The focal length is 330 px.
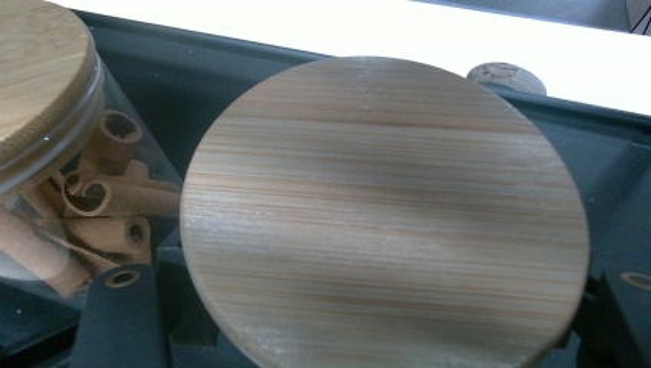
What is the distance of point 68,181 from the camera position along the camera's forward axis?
87 mm

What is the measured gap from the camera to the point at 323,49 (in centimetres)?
24.0

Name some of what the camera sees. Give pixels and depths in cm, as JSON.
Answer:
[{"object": "round wooden lid", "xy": [384, 213], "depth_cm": 5.1}]

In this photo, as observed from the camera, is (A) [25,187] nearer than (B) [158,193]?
Yes

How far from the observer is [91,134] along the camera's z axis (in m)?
0.084

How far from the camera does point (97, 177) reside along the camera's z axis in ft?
0.304

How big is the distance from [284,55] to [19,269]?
0.546 ft

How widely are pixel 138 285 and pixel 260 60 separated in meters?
0.178

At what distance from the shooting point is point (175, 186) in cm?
13.1

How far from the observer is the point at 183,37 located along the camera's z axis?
0.224m

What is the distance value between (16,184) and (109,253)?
4.7cm

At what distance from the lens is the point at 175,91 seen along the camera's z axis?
0.201 meters

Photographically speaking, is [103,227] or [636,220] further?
[636,220]

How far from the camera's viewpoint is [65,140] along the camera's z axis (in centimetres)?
7.6

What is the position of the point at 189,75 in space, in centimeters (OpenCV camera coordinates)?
(-8.5, -6.8, 20.8)

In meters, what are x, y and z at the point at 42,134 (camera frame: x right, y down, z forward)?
(-0.060, -0.011, 0.071)

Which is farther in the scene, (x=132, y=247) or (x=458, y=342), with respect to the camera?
(x=132, y=247)

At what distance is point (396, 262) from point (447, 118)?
0.095 feet
